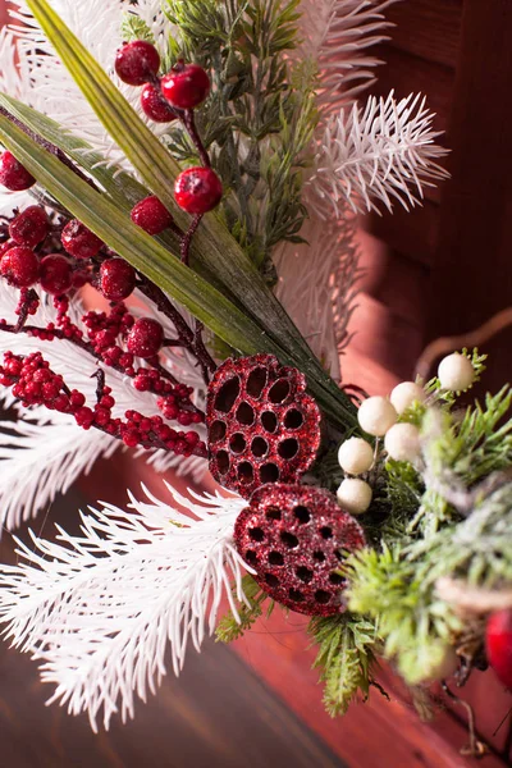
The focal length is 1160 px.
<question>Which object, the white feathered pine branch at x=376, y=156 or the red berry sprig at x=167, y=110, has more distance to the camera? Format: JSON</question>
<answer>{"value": "white feathered pine branch"}</answer>
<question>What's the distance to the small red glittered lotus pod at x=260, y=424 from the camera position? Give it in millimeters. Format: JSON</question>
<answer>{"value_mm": 461}</answer>
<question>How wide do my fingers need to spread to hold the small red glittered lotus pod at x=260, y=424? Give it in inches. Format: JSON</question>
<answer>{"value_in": 1.7}</answer>
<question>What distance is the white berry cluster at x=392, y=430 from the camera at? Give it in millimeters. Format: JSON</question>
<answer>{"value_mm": 418}</answer>
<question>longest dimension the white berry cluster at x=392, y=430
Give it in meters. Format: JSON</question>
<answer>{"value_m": 0.070}</answer>
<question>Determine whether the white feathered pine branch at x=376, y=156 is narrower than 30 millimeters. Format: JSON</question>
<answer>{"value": false}</answer>
